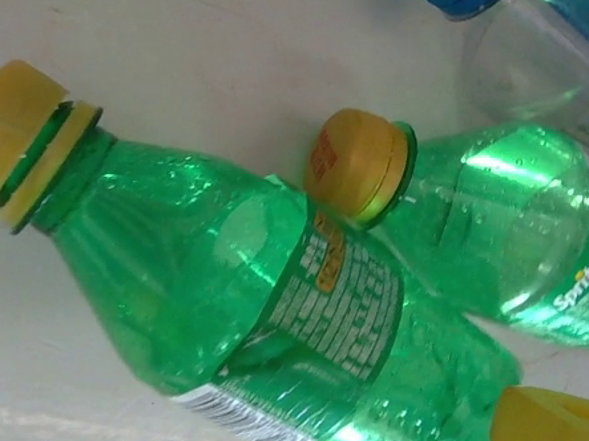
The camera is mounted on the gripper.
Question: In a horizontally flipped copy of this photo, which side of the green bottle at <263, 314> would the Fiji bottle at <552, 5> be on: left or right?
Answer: left

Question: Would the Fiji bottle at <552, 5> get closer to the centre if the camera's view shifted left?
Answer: no

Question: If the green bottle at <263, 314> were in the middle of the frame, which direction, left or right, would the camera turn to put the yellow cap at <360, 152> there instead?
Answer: right

